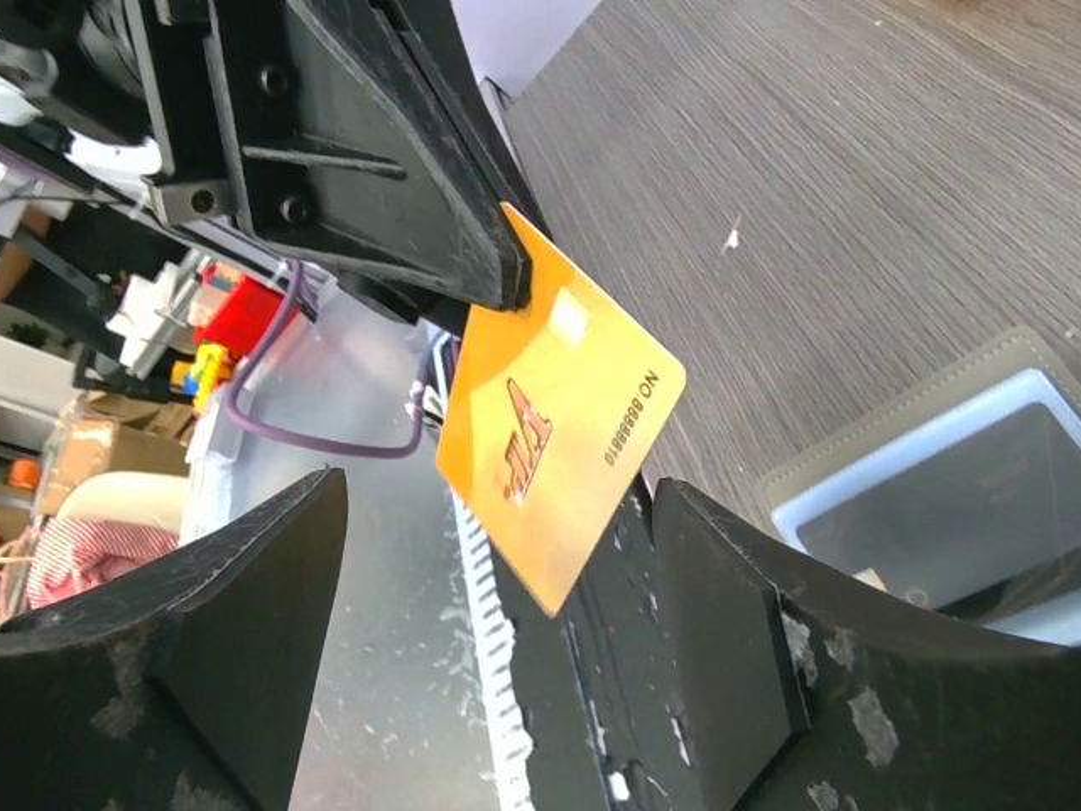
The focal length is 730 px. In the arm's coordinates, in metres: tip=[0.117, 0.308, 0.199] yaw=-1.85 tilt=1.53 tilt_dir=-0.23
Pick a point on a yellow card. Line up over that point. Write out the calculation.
Yellow card: pixel (570, 381)
Spot straight below the gripper: (537, 512)
Offset right in the image: about 0.024 m
Offset up in the image: about 0.014 m
Image right, in the arm's axes = (cos(yaw), sin(yaw)) = (cos(-1.85), sin(-1.85)) = (-0.276, -0.961)
Image up, in the arm's axes = (-sin(yaw), cos(yaw)) = (0.961, -0.276)
Move = offset right * image right + offset up * image up = 0.024 * (-0.276, -0.961) + 0.014 * (0.961, -0.276) = (0.007, -0.027) m
Target = tip + move = (0.117, 0.308) + (0.007, -0.027) = (0.124, 0.281) m
Length of the move = sqrt(0.007^2 + (-0.027)^2) = 0.028 m
Lined up already (within 0.02 m)? 0.028 >= 0.02, so no
